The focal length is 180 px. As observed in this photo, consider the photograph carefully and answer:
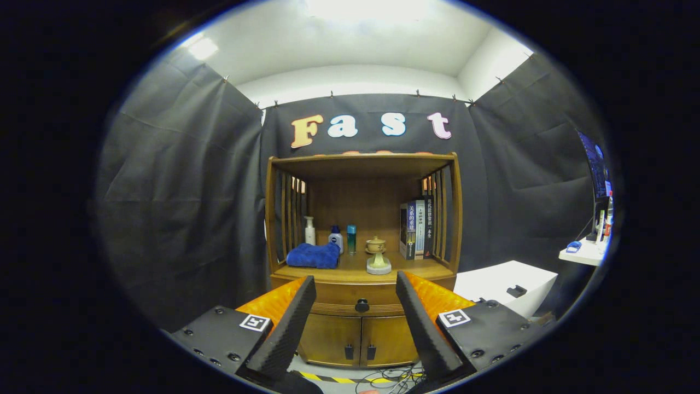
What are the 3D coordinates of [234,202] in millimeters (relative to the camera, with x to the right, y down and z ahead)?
(-855, -15, 1079)

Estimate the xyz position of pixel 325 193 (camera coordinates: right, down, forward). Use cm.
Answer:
(-13.9, -6.0, 87.7)

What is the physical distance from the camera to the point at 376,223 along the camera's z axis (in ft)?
2.757

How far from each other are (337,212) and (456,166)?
0.586 metres

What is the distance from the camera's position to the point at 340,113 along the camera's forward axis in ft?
4.808

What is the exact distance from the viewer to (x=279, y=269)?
52.1 centimetres

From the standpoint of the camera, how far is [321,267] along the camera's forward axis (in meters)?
0.558

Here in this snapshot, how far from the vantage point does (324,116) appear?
58.18 inches

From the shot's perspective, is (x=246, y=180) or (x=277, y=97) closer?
(x=246, y=180)

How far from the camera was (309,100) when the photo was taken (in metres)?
1.559

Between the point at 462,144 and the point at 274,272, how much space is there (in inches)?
66.22

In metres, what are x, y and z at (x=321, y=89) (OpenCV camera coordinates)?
(-0.380, -1.537, 1.659)

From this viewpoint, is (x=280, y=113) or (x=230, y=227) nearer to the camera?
(x=230, y=227)

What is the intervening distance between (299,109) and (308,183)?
4.069ft

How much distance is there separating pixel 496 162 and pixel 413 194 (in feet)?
3.538

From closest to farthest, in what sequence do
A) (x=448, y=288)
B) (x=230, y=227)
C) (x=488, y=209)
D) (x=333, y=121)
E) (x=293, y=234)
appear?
(x=448, y=288)
(x=293, y=234)
(x=230, y=227)
(x=488, y=209)
(x=333, y=121)

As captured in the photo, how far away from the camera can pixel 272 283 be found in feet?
1.533

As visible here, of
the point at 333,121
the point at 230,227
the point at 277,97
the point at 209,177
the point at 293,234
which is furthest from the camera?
the point at 277,97

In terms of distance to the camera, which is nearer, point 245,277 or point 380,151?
point 245,277

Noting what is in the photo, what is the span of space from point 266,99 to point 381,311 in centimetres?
256.7

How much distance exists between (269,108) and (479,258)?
8.773 ft

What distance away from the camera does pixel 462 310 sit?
6.7 centimetres

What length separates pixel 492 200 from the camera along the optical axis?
1.173 metres
